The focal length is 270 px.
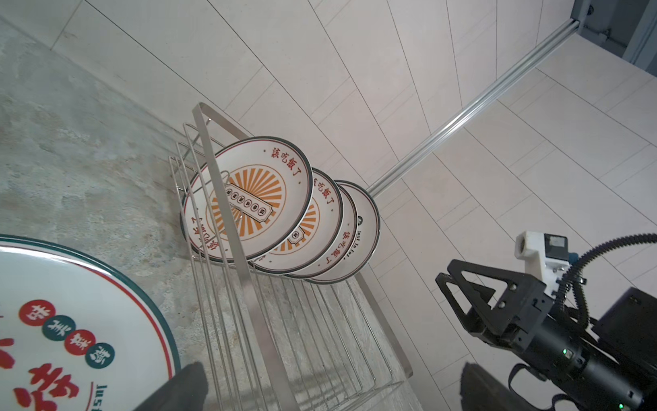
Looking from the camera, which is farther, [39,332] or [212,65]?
[212,65]

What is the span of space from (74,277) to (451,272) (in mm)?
350

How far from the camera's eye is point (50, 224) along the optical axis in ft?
0.778

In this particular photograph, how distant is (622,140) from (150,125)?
109.7cm

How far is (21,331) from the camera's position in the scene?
0.172 meters

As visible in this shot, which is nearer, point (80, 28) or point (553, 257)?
point (553, 257)

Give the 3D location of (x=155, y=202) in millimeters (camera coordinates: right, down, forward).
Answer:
(-229, -3, 359)

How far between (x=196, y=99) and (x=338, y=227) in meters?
0.381

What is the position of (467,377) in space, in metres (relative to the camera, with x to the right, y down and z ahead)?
(0.046, 0.053, 0.085)

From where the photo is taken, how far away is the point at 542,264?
0.315m

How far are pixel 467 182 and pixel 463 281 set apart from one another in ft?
2.148

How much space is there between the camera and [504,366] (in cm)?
65.9

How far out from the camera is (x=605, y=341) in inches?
10.45

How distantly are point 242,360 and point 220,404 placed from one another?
5.8 cm

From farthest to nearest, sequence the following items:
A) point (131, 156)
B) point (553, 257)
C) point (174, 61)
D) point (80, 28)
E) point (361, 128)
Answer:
point (361, 128) > point (174, 61) > point (80, 28) > point (131, 156) > point (553, 257)

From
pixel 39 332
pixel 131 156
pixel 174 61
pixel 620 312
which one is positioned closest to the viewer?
pixel 39 332

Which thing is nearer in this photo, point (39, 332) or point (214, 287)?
point (39, 332)

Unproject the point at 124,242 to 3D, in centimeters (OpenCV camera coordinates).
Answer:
(-21.5, 3.7, 28.5)

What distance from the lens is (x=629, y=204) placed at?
65.6 centimetres

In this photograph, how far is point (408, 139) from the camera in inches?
35.75

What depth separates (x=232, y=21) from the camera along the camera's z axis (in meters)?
0.486

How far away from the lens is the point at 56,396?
0.166 m

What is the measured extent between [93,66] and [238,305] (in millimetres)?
422
